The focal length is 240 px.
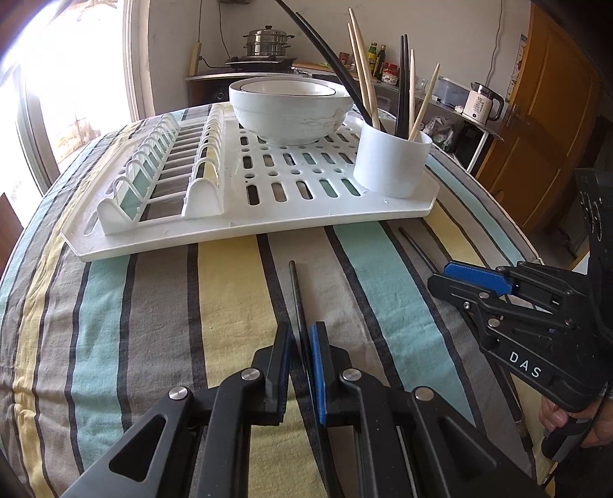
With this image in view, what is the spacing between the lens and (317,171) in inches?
9.07

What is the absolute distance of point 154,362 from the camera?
0.11 m

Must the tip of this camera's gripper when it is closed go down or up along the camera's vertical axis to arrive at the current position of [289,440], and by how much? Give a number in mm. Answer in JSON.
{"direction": "down", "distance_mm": 50}

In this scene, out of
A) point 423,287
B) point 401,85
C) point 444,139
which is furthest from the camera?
point 444,139

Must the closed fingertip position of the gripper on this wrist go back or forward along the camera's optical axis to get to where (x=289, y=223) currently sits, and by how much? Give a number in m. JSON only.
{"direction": "forward", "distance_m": 0.032}

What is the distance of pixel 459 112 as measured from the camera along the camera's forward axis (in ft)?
2.86

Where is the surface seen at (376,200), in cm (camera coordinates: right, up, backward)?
(6.4, 6.0, -19.7)

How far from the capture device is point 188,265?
0.15m

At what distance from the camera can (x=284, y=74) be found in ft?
2.90

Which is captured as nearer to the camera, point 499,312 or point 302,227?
point 499,312

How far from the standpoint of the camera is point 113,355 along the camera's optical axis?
10.2cm

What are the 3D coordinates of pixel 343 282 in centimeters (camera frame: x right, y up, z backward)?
(2.6, -0.9, -15.4)

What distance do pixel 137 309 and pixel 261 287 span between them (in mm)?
85

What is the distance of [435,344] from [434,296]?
0.04 m

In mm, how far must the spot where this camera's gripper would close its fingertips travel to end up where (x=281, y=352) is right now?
38

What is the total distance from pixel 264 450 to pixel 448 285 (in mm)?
150

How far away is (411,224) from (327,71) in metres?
1.13

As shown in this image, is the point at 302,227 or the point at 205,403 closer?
the point at 205,403

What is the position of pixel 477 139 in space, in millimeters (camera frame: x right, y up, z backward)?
(1058, 784, -979)

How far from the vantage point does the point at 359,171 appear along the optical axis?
0.686 ft

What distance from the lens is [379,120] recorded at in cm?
18.9

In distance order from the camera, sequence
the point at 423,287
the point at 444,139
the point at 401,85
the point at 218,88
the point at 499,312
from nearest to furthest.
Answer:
the point at 499,312 < the point at 423,287 < the point at 401,85 < the point at 218,88 < the point at 444,139

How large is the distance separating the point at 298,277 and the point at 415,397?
10.5cm

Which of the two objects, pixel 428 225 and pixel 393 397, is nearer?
pixel 393 397

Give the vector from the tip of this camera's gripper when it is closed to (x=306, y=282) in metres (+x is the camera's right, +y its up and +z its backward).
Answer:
(0.002, 0.025, -0.021)

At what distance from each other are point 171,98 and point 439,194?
56.28 inches

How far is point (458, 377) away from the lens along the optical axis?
11.8 centimetres
